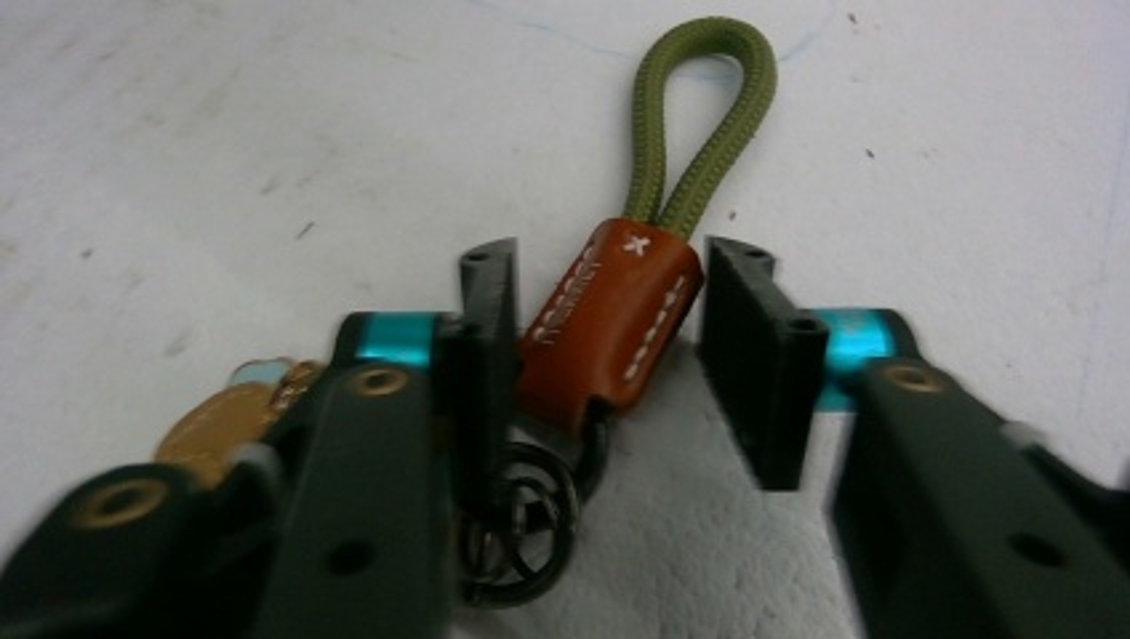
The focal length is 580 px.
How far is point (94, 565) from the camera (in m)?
0.046
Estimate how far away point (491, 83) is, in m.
0.134
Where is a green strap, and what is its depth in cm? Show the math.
Pixel: (712, 35)
Edge pixels: (635, 94), (742, 148)
Size in pixels = √((742 - 635)² + (148 - 94)²) = 120 px
Physical size ≈ 2.7 cm
Depth = focal length × physical size / size in pixels = 580 × 2.7 / 120 = 13.1 cm
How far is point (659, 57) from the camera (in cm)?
13.3
